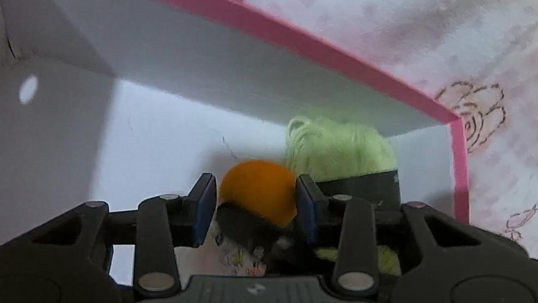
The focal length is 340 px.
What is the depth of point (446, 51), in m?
0.19
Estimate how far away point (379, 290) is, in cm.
5.9
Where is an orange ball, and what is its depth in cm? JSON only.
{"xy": [258, 185], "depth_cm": 15.7}
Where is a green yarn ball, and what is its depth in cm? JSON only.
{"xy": [324, 150], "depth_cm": 20.3}
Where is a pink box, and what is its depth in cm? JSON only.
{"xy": [127, 78], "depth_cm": 19.1}
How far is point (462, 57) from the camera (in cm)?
19.2
